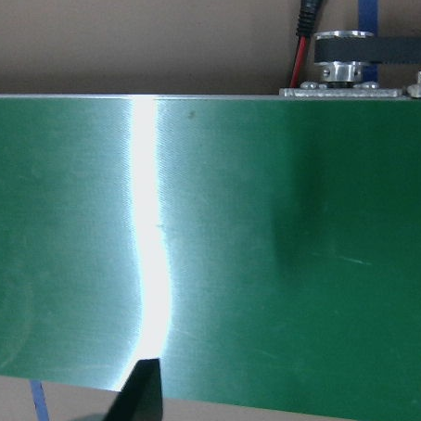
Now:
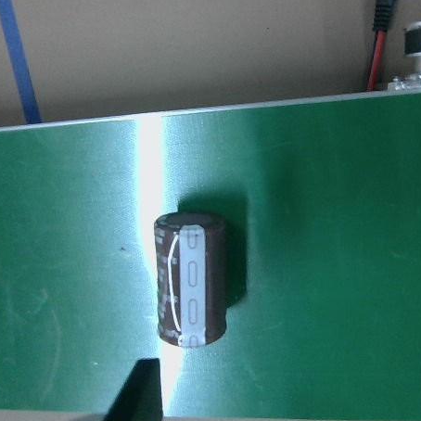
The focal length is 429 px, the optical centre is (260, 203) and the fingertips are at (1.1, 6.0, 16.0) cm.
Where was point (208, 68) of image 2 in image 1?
[140, 55]
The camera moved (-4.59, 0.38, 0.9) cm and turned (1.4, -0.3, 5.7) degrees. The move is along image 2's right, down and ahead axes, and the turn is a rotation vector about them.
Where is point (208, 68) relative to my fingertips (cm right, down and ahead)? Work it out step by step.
Match in image 1: (140, 55)
Lens distortion: small
Without the rotation = (140, 55) rotated by (-1.4, 0.3, -5.7) degrees = (130, 79)
Shift in x = 130 - 208 = -78 px
Pixels from centre = 130 - 260 = -130 px
Depth = (focal length * move right - pixels from centre * move ahead) / shift = (429 * (-4.59) - (-130) * 0.9) / (-78) = (-1969.11 - (-117)) / (-78) = -1852.11 / (-78) = 23.7 cm
Right of the camera = (x - centre x) * depth / focal length = (208 - 260) * 23.7 / 429 = -2.9 cm
Down from the camera = (y - centre y) * depth / focal length = (68 - 203) * 23.7 / 429 = -7.5 cm
Offset = (right, down, depth) - fingertips = (-2.9, -7.5, 23.7) - (1.1, 6.0, 16.0) = (-4.0, -13.5, 7.7) cm
Is that point where the fingertips would close? no
